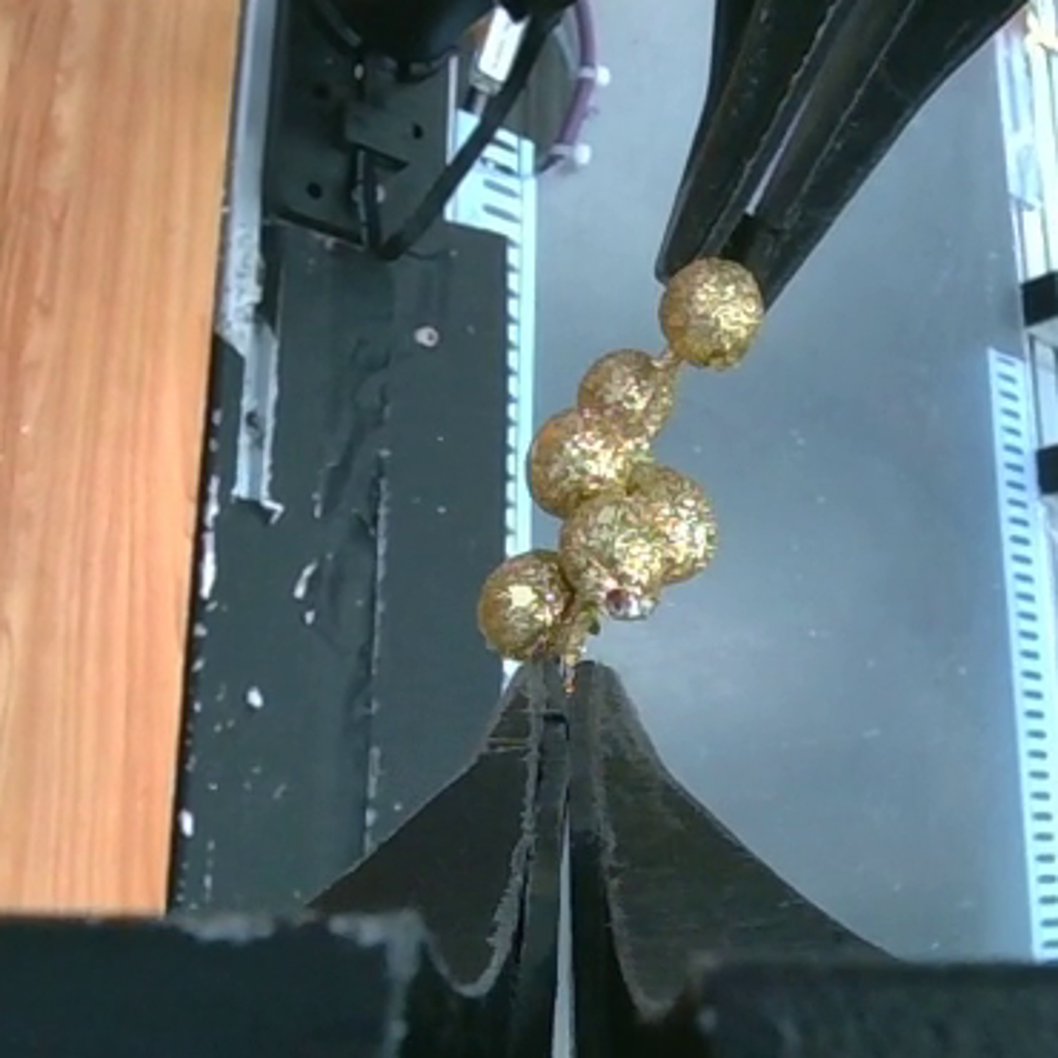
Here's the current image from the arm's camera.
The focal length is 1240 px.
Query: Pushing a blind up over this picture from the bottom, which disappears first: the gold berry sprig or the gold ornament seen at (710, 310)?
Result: the gold berry sprig
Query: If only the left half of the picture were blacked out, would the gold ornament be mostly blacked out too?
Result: no
